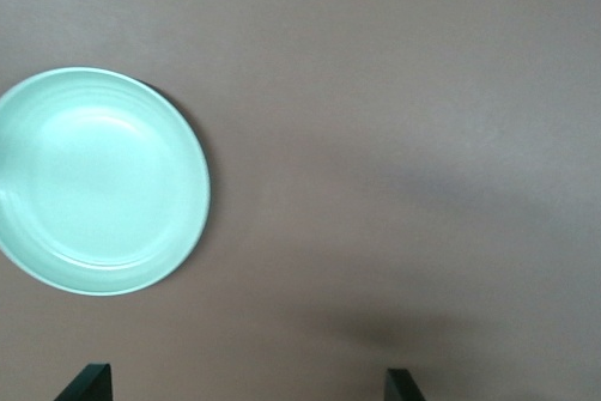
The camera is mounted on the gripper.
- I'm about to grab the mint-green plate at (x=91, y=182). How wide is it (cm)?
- roughly 20.2 cm
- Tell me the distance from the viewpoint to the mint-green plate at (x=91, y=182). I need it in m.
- roughly 0.416 m
